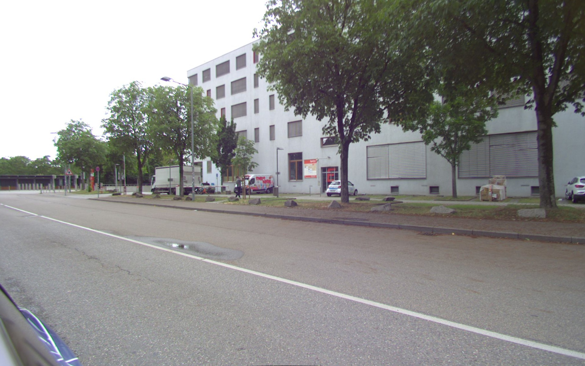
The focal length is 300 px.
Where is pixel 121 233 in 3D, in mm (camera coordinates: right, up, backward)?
(-5260, -1583, -9626)

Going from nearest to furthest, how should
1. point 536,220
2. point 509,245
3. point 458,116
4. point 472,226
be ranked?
point 509,245, point 472,226, point 536,220, point 458,116

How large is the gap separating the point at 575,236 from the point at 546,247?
107cm

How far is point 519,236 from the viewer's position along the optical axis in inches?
297

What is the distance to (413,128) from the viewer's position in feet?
80.0

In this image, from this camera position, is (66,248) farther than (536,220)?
No

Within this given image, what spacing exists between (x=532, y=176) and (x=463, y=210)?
53.4 ft

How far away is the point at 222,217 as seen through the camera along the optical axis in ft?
45.5

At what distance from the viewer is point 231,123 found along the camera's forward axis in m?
40.8

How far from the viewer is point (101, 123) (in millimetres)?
28748

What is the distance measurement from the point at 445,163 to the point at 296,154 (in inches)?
726

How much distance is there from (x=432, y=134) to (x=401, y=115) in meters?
8.89

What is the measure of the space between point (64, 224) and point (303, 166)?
88.6ft

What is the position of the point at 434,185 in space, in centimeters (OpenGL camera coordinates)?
(1313, -29, -2722)

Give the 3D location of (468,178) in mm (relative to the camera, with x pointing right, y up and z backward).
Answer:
(15120, 268, -25475)

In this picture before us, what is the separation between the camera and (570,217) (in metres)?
9.12

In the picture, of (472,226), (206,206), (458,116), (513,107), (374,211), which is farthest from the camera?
(513,107)

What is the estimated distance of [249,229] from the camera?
990cm

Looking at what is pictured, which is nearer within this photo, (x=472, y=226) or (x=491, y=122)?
(x=472, y=226)

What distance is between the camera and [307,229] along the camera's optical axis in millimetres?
9802

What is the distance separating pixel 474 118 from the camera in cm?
2258

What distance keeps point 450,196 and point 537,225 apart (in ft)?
57.8

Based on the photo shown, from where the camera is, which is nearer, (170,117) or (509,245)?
(509,245)
